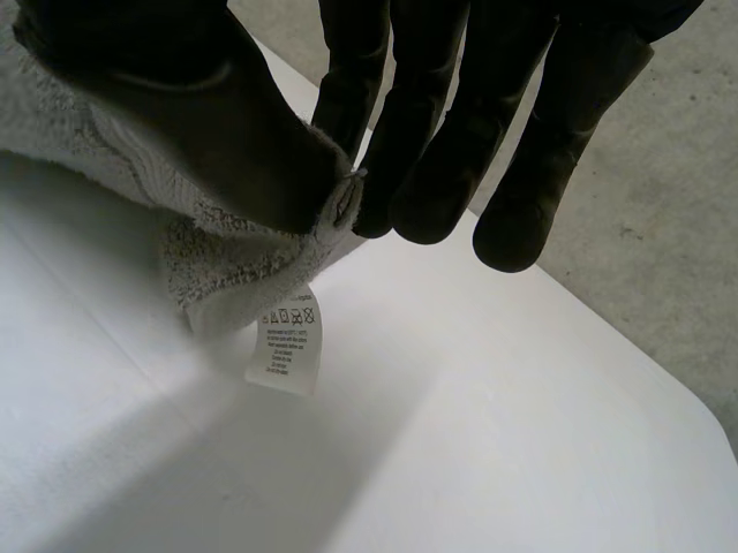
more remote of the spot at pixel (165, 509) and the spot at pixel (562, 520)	the spot at pixel (562, 520)
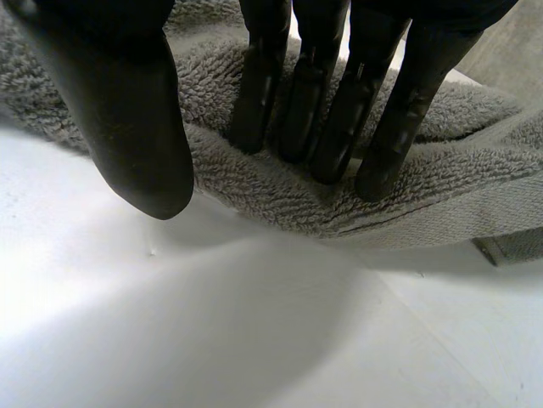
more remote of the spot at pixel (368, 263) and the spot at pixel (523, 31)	the spot at pixel (523, 31)
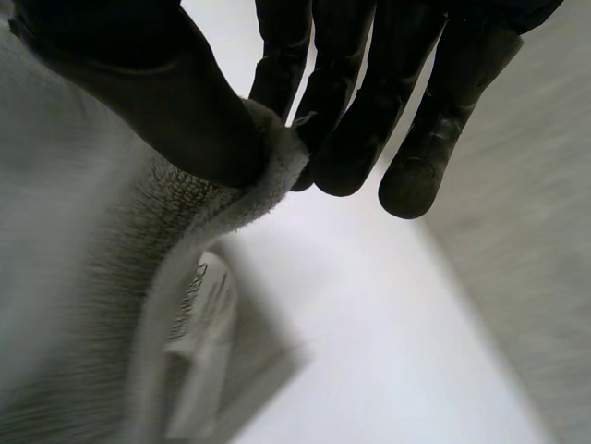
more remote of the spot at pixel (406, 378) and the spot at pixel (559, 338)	the spot at pixel (559, 338)
